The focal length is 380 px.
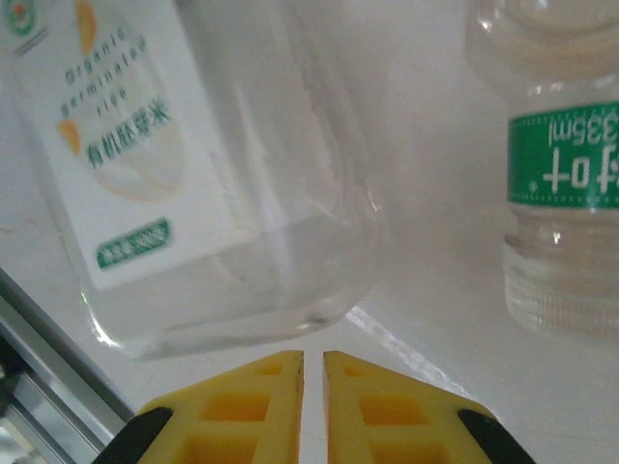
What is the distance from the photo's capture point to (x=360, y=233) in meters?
0.13

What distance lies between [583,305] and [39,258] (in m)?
0.23

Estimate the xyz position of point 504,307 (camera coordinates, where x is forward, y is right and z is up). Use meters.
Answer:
(0.119, 0.062, -0.024)

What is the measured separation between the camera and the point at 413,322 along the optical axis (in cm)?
13.0

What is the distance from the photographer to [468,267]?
120mm

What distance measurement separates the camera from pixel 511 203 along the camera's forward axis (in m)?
0.09

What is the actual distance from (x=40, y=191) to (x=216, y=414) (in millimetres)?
175

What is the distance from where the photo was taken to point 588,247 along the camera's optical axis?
0.07 m

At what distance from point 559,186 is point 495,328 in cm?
6.4

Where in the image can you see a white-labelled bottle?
(184, 194)

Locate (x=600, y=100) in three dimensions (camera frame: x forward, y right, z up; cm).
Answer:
(6.5, 5.1, 2.3)

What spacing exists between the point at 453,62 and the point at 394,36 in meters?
0.02

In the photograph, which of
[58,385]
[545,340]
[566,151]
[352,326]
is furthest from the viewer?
[58,385]

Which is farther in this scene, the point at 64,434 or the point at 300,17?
the point at 64,434

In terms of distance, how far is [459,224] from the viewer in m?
0.12

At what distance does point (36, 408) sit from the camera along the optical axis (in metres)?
0.22

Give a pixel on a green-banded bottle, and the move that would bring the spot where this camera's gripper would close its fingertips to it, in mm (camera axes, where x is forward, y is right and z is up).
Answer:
(561, 184), offset (-22, 47, 43)

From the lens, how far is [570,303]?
0.246 ft

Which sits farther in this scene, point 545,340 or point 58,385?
point 58,385
